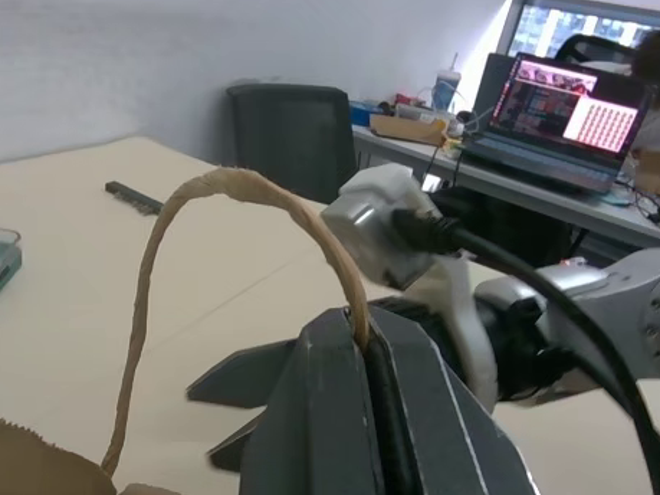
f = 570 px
I'm wondering how far the spot at (459, 442) is from the spot at (430, 445). Give it in millimetres. A rough figure will do. Digits only. 4
Which is at less depth: the spot at (659, 354) or the spot at (430, 445)? spot at (430, 445)
How far is the spot at (413, 409) away from the spot at (479, 456)? Give it in millimetres. A rough figure will do. Digits only. 9
From where this photo was taken, how far away is the spot at (347, 356)? Give it in millimetres. A rough figure will do. Digits only. 74
The spot at (413, 344): more than 200 mm from the lens or not? True or false? false
